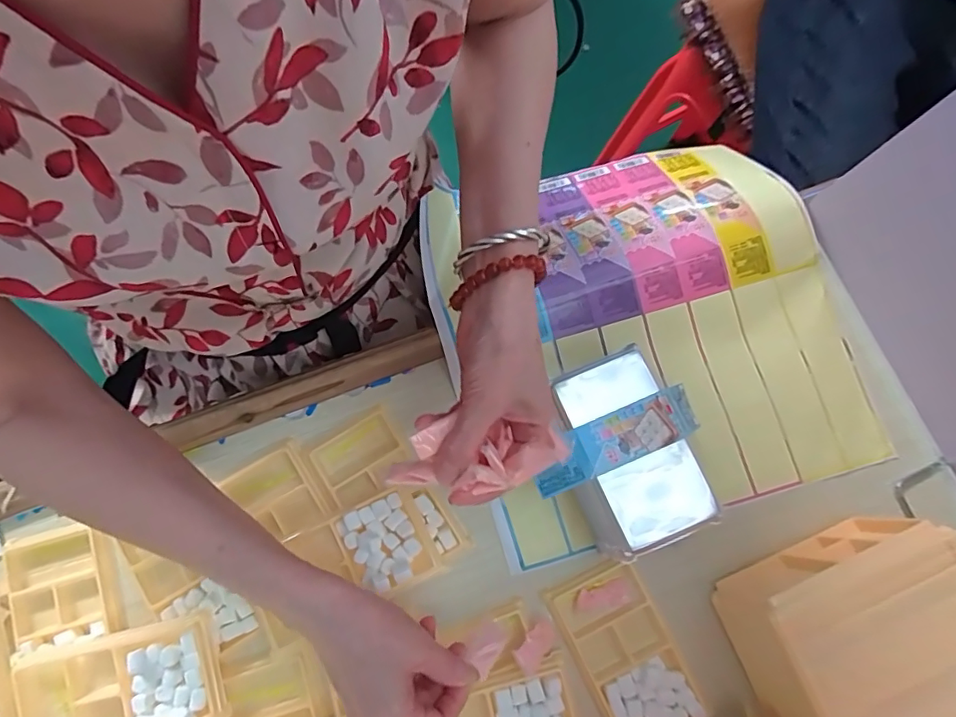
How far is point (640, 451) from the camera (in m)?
0.35
